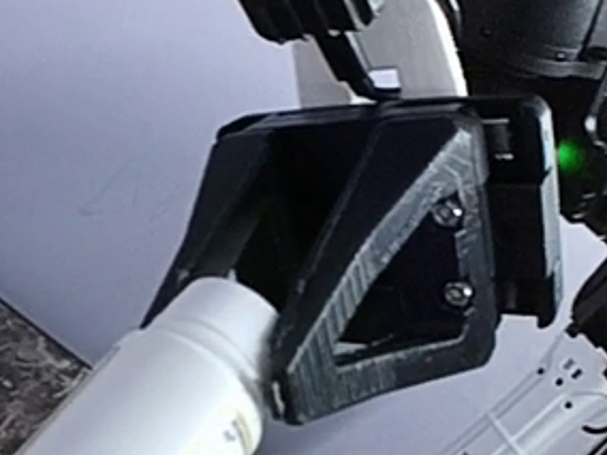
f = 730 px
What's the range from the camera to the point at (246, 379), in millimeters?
133 mm
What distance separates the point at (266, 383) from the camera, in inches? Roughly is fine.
5 in
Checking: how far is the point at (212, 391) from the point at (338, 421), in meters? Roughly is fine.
0.68 m
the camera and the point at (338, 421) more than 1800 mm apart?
no
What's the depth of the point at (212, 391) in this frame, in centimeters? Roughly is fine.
13 cm
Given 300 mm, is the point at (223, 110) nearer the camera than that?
no
